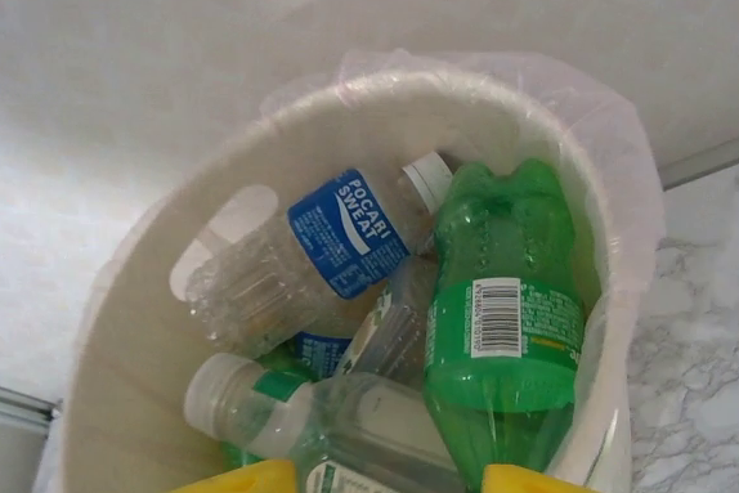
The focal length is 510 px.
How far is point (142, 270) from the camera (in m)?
0.289
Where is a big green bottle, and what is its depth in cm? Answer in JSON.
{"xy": [504, 330], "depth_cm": 17.4}
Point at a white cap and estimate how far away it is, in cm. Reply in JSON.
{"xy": [299, 425], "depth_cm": 22.8}
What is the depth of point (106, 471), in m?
0.242
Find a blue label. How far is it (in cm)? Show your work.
Position in the image: (343, 238)
Endpoints: (318, 187), (376, 282)
Size in pixels = √((376 - 318)² + (282 - 187)²) = 111 px
Real size ≈ 6.0 cm
Distance = focal length × real size / size in pixels = 510 × 6.0 / 111 = 27.6 cm
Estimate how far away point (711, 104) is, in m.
0.446
